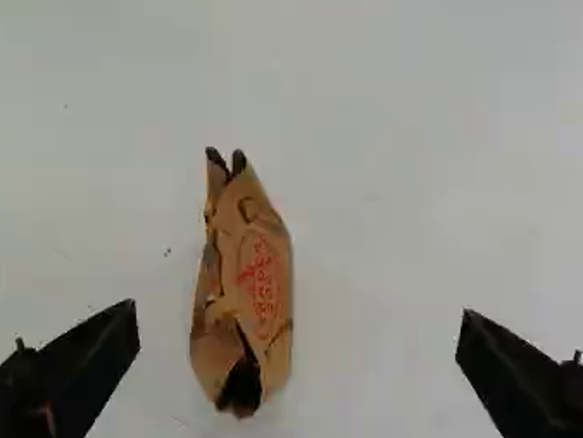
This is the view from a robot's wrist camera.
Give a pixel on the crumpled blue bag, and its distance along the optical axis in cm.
The camera can't see the crumpled blue bag from here.
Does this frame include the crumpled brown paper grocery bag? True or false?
True
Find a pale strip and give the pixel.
I can't answer that: there isn't a pale strip in the photo.
